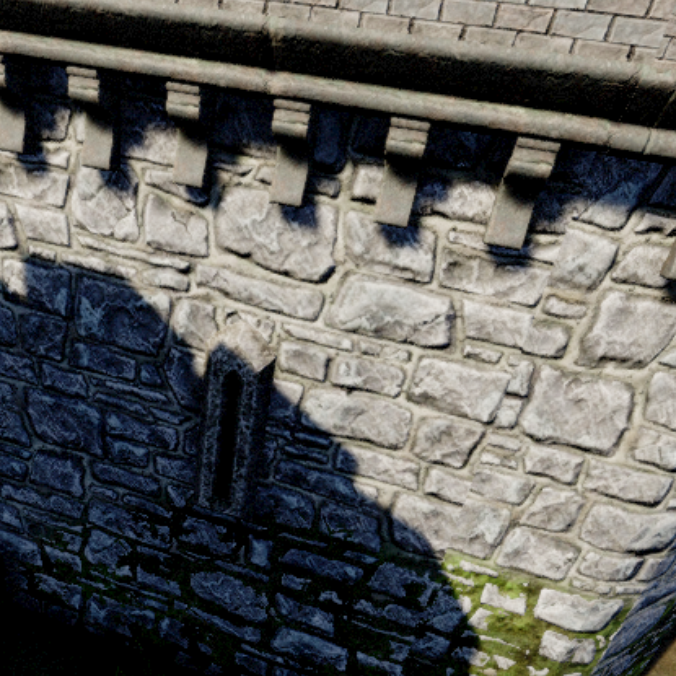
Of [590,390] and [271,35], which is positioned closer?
[271,35]

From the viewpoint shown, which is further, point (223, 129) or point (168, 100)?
point (223, 129)

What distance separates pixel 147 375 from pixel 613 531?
5.51m

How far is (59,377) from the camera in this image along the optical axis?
6.39 meters

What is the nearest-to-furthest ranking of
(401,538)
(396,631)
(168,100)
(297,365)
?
1. (168,100)
2. (297,365)
3. (401,538)
4. (396,631)

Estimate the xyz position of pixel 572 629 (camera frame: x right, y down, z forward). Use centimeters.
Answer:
(277, 348, 602)

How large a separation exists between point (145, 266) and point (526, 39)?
4002 mm

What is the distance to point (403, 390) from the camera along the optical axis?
18.4ft

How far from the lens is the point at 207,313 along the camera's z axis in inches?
227

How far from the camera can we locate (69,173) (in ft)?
18.4

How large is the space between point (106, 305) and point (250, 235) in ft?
6.50

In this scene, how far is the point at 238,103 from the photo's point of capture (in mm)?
5124

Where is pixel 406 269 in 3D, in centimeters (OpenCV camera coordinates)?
(64, -62, 525)

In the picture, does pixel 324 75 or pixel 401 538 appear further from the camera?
pixel 401 538

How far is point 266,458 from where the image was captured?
6152 mm

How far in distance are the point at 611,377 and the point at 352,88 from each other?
348cm

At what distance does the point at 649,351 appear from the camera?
506 centimetres

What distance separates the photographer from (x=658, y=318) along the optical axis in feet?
16.3

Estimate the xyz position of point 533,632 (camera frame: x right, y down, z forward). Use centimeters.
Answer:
(237, 361, 614)

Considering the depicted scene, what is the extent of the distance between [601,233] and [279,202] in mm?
2850

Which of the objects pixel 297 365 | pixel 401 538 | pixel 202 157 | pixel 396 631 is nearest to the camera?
pixel 202 157

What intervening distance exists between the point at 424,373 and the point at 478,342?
605mm

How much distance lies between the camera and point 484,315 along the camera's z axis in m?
5.24
